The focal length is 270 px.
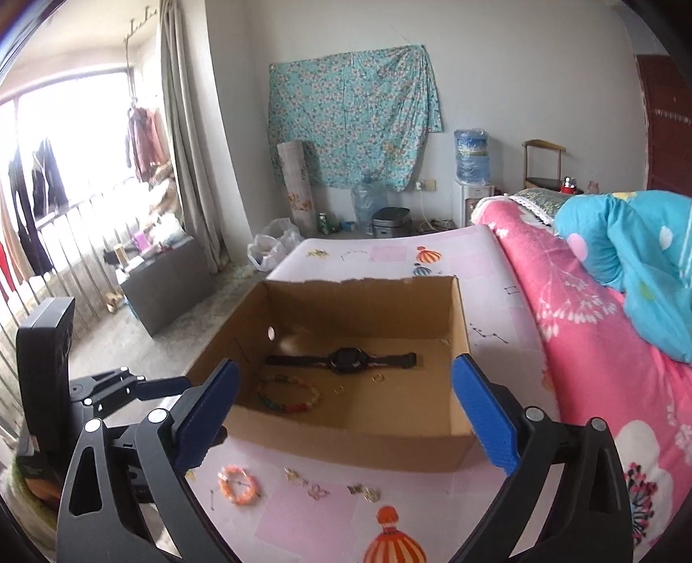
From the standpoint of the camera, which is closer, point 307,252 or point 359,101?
point 307,252

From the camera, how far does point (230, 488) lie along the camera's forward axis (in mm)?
226

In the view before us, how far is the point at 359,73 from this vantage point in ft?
5.054

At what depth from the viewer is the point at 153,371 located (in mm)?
1052

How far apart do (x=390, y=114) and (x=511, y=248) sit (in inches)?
63.98

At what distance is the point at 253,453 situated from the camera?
0.272 metres

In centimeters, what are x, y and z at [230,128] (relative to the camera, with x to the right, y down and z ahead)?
(-76.9, -102.3, 145.4)

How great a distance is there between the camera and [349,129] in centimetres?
180.8

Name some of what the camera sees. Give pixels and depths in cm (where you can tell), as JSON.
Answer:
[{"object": "multicoloured bead bracelet", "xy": [288, 395]}, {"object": "cardboard box", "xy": [347, 443], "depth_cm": 19.8}, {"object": "black watch", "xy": [342, 360], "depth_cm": 37.1}]

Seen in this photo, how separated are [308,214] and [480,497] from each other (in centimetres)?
204.1

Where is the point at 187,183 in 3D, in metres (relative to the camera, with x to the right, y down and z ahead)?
(-1.085, -0.681, 1.515)

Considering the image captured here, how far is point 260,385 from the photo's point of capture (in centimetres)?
36.2

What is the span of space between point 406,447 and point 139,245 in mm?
1917

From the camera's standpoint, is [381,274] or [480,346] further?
[381,274]

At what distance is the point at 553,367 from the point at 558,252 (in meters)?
0.321

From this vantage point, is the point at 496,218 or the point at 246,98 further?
the point at 246,98

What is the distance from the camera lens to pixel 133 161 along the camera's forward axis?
1.575 meters

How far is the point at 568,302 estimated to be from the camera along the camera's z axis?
34.4 centimetres
